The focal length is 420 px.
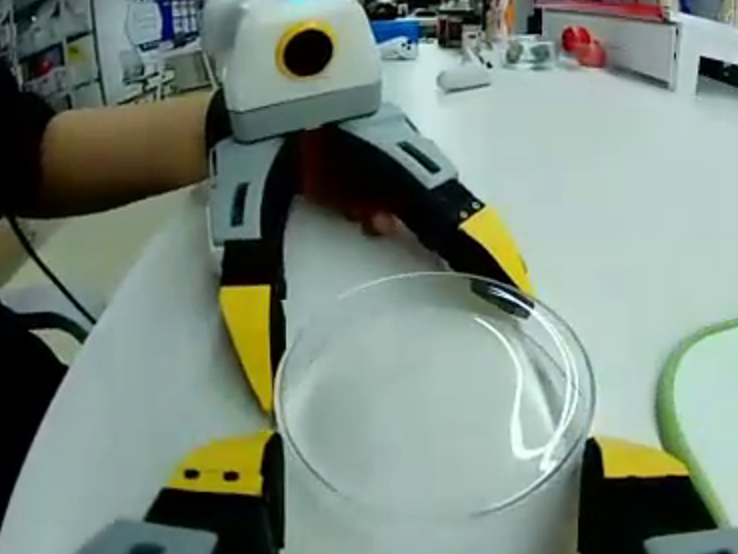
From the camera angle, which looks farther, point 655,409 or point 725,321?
point 725,321

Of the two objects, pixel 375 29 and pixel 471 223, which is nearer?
pixel 471 223

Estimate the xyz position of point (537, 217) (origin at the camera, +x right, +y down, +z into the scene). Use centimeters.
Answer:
(10.2, -3.6, 24.1)

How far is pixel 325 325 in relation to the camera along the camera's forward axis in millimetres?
182

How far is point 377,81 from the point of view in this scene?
7.49 inches

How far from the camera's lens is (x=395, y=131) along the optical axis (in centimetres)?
20.4

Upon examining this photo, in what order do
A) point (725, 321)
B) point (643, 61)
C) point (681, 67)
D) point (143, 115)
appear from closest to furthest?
point (725, 321), point (143, 115), point (681, 67), point (643, 61)

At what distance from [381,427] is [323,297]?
77 millimetres

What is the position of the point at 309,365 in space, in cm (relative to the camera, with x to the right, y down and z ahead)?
(-2.4, 3.5, 16.4)

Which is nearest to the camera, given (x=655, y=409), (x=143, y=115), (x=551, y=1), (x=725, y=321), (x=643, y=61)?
(x=655, y=409)

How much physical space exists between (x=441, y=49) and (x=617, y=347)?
118.3cm

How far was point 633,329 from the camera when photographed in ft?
0.510

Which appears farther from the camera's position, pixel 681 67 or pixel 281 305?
pixel 681 67

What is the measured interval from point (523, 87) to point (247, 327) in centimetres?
60.8

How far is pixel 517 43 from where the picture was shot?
764mm

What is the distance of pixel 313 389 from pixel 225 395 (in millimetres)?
35

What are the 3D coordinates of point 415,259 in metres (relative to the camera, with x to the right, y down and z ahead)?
(0.024, -0.009, 0.216)

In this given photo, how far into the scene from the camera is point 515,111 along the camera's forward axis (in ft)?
1.480

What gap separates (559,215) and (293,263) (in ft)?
0.530

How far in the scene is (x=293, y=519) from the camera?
0.111m

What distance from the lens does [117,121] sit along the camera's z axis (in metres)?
0.297

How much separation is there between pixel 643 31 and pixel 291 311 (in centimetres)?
91.6

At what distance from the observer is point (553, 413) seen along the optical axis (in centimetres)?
13.1
